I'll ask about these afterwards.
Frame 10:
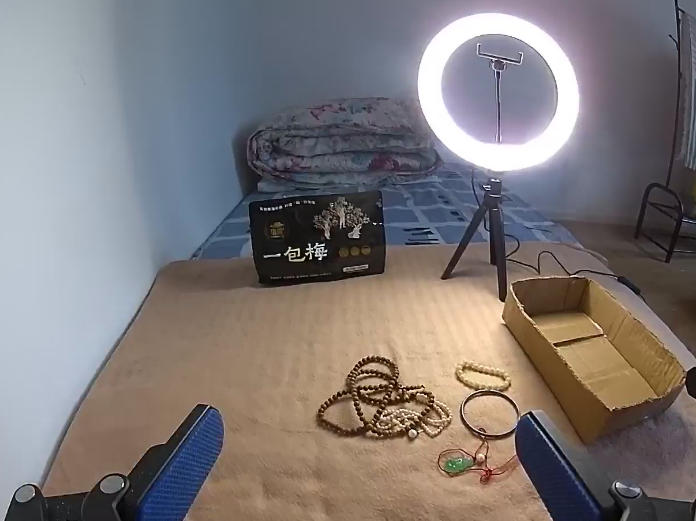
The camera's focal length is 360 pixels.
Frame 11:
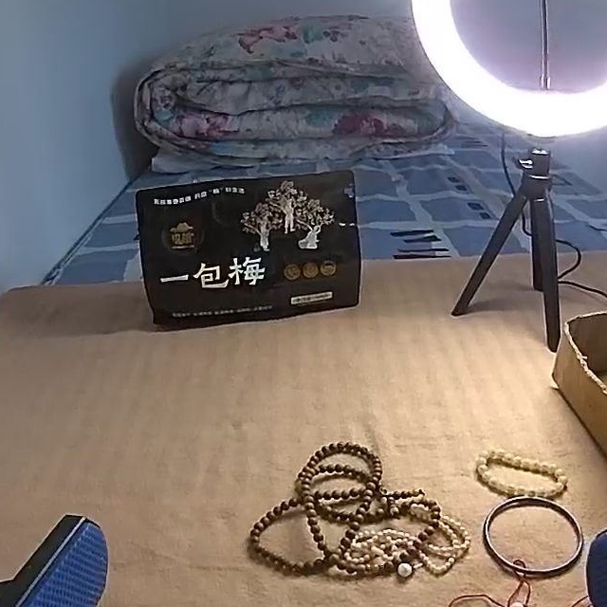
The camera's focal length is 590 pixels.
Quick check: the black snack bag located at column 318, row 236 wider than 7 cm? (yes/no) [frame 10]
yes
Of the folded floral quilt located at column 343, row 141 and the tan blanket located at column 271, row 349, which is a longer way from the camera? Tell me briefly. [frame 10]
the folded floral quilt
